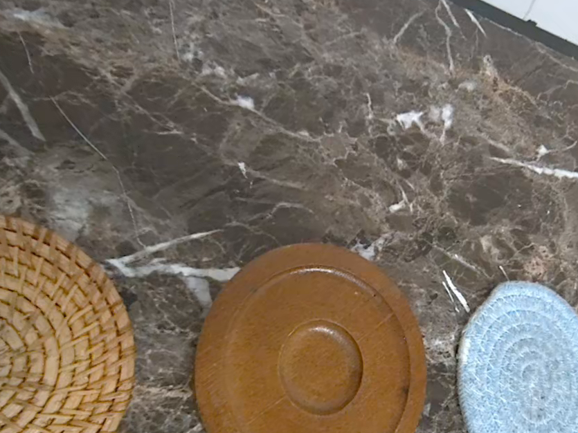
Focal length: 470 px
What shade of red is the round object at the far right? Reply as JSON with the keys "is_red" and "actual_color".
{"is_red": false, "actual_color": "pale blue-grey"}

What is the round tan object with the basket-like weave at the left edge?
A woven mat or coaster

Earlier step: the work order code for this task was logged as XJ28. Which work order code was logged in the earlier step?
The work order code logged was XJ28.

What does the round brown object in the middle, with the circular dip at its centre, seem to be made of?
It seems to be made of wood.

Could you work out the distance between point (49, 112) and point (213, 330) in cm?
approx. 11.1 cm

Work out how far point (183, 362) is from the dark marble table at (360, 94). Measure in cm.
approx. 16.7 cm

